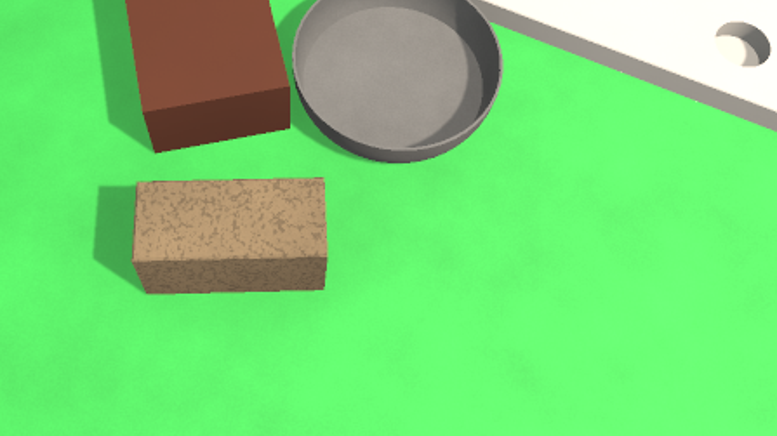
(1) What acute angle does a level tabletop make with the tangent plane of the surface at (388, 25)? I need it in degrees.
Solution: 0
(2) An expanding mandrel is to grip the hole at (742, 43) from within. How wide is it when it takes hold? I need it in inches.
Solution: 0.8
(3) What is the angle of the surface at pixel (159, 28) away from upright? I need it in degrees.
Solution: 90
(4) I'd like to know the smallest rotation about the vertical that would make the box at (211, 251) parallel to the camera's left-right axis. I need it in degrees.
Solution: 4
